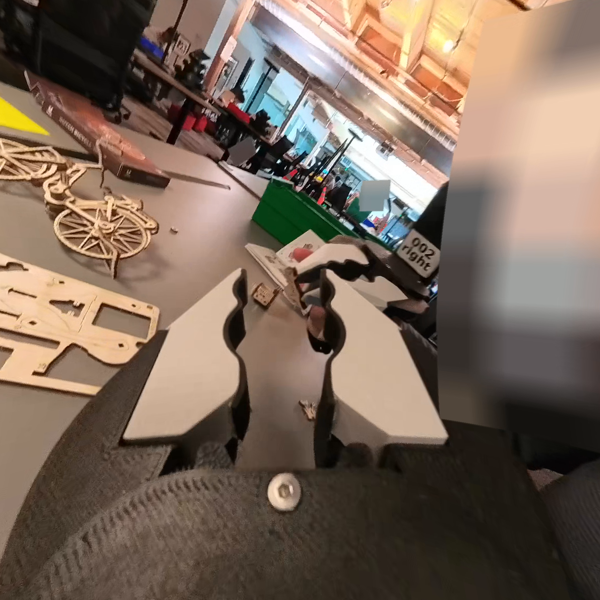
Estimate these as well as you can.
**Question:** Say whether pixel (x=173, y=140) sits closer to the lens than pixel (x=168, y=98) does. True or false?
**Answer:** True

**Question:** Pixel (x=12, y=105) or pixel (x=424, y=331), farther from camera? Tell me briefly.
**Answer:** Pixel (x=424, y=331), I'd say.

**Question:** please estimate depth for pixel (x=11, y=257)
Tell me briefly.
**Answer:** Looks like 0.18m.

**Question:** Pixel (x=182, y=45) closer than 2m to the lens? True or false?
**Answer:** False

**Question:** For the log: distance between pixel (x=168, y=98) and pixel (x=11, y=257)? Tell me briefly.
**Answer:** It comes to 5.71m.

